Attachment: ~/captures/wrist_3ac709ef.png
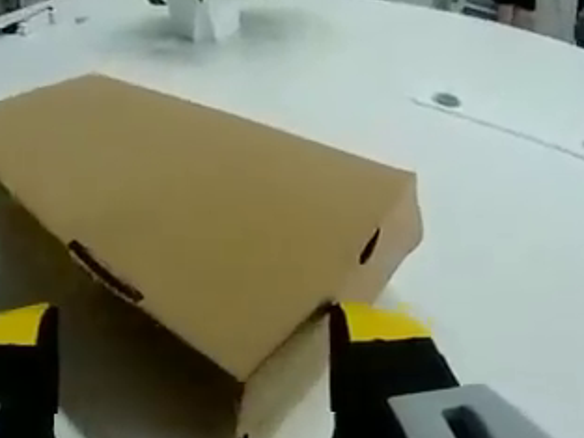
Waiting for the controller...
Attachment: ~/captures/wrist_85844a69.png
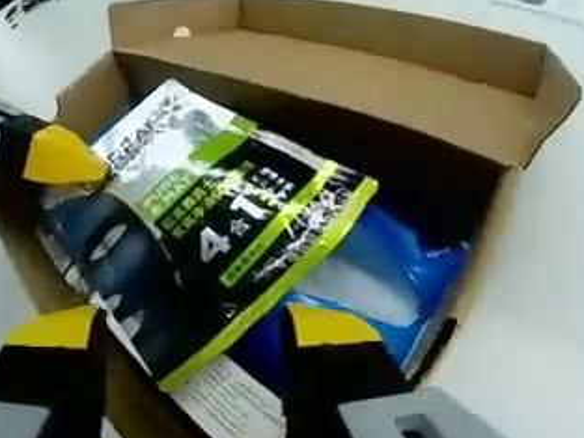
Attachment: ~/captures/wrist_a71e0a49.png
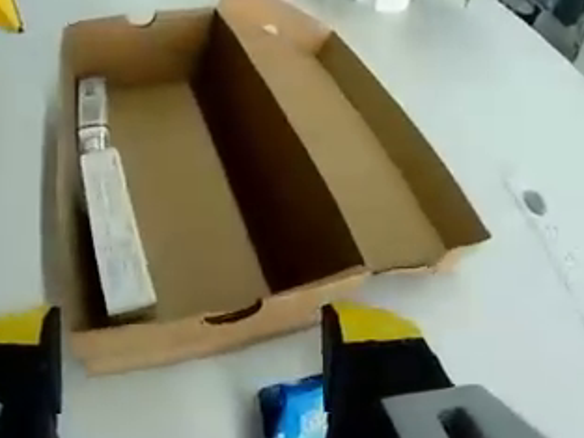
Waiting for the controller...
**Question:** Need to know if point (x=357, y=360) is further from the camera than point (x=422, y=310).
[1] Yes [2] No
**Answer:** 2

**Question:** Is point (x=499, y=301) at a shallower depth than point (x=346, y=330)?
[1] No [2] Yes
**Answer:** 1

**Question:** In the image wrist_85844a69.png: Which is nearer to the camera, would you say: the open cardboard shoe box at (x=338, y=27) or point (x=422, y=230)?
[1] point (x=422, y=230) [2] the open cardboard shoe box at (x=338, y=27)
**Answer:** 1

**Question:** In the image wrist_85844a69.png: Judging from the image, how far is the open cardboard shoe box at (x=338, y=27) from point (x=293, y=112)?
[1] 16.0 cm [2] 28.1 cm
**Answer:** 1

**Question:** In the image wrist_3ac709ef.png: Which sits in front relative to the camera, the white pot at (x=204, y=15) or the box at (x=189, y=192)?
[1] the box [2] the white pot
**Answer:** 1

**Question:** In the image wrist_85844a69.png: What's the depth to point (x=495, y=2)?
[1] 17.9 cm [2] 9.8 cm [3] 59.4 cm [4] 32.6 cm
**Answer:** 4

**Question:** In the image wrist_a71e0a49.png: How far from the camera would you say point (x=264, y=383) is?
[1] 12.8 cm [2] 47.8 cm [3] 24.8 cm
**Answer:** 3

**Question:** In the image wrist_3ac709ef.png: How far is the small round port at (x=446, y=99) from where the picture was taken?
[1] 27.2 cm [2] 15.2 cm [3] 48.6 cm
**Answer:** 3

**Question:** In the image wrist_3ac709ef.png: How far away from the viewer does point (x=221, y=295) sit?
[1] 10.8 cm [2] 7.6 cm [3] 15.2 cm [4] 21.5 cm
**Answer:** 1

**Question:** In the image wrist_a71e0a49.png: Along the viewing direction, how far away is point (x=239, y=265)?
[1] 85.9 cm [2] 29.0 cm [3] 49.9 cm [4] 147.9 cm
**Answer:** 2

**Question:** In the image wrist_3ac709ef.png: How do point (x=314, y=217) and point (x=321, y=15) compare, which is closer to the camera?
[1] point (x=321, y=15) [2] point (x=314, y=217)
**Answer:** 2

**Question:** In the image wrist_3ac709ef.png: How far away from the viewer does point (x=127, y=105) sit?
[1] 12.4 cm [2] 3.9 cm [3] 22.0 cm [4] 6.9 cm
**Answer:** 3

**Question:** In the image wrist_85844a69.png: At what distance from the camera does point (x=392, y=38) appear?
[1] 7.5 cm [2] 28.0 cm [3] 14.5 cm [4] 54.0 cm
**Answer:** 2

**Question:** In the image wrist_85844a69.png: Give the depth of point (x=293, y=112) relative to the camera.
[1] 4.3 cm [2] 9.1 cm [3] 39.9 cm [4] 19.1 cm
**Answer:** 4

